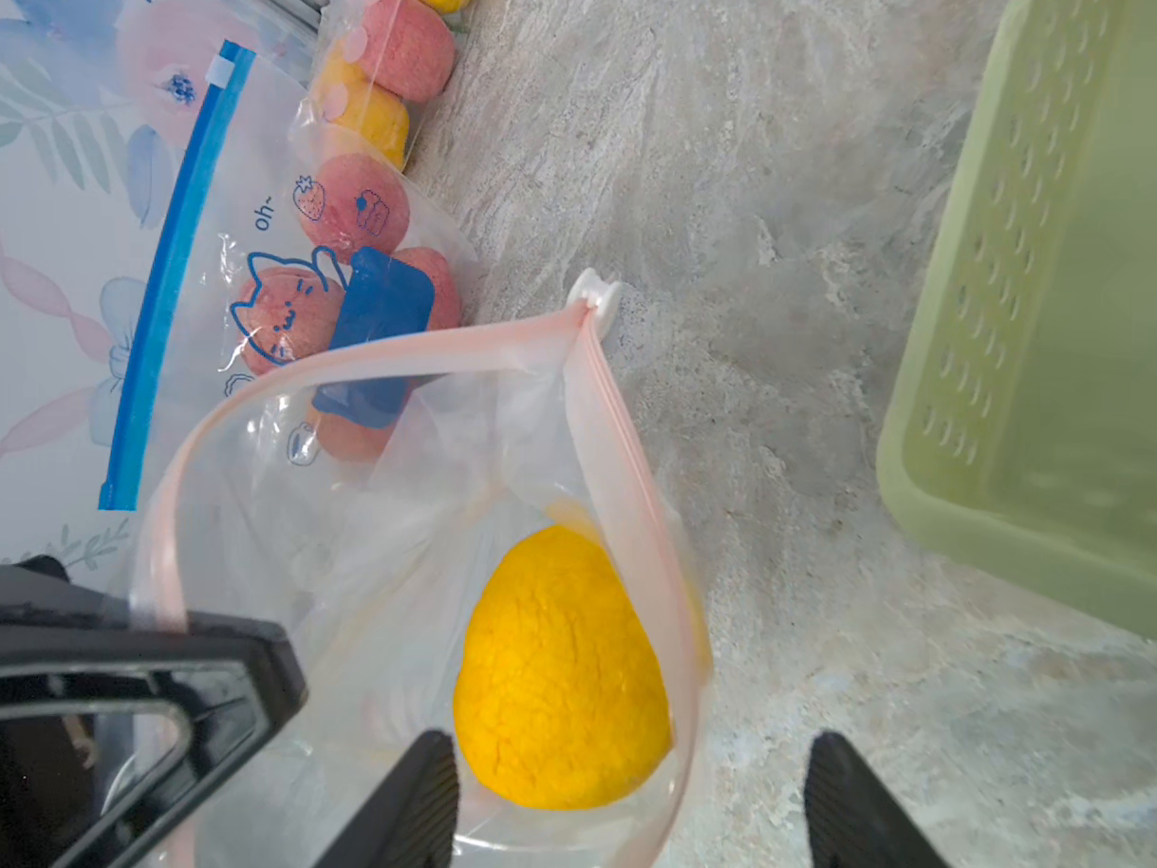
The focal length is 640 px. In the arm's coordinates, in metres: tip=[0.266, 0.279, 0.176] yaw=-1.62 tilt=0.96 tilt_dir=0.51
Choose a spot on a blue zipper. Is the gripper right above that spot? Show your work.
Blue zipper: pixel (177, 278)
Going straight down, the gripper lands at: (926, 686)
Offset right in the image ≈ -0.307 m
Offset up in the image ≈ 0.173 m
Image right, in the arm's axes = (cos(yaw), sin(yaw)) = (cos(-1.62), sin(-1.62)) = (-0.049, -0.999)
Image up, in the arm's axes = (-sin(yaw), cos(yaw)) = (0.999, -0.049)
Move = offset right · image right + offset up · image up = -0.307 · (-0.049, -0.999) + 0.173 · (0.999, -0.049) = (0.188, 0.298) m
Goal = tip + move = (0.266, 0.279) + (0.188, 0.298) = (0.454, 0.577) m
Distance to move = √(0.188² + 0.298²) = 0.352 m
Lined up (within 0.02 m)? 0.352 ≥ 0.02, so no
